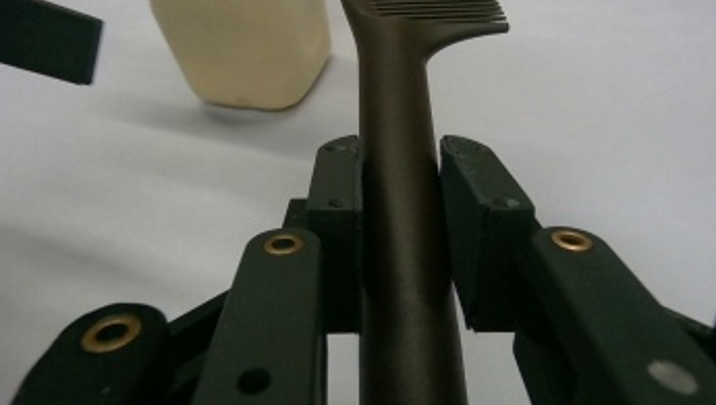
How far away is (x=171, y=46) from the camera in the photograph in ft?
0.861

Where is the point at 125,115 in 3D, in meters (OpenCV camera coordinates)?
(-0.157, -0.059, 0.306)

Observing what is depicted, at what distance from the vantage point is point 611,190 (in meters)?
0.220

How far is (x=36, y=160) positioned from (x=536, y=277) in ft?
1.052

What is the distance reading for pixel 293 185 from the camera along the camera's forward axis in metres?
0.248

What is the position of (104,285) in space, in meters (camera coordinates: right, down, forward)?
(-0.122, 0.040, 0.222)

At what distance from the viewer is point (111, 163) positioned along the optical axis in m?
0.277

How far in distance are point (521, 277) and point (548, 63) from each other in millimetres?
263

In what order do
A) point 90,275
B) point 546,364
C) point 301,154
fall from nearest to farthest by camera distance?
point 546,364 < point 90,275 < point 301,154

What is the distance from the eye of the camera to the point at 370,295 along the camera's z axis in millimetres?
81

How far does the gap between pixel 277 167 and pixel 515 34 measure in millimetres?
197

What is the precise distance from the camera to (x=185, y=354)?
0.066m

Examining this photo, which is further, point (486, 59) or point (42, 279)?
point (486, 59)

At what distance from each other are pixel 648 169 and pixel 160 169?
0.881 feet

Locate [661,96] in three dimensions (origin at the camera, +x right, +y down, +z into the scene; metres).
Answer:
(0.179, -0.063, 0.258)

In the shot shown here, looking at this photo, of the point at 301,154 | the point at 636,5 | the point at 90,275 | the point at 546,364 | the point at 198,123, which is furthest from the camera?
the point at 636,5

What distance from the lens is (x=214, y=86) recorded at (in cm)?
27.7

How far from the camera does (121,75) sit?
1.117ft

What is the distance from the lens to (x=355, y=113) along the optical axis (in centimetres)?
28.0

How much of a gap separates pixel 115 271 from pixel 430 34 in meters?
0.193

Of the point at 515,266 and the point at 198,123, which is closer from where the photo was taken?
the point at 515,266

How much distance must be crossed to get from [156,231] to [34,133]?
0.145 meters
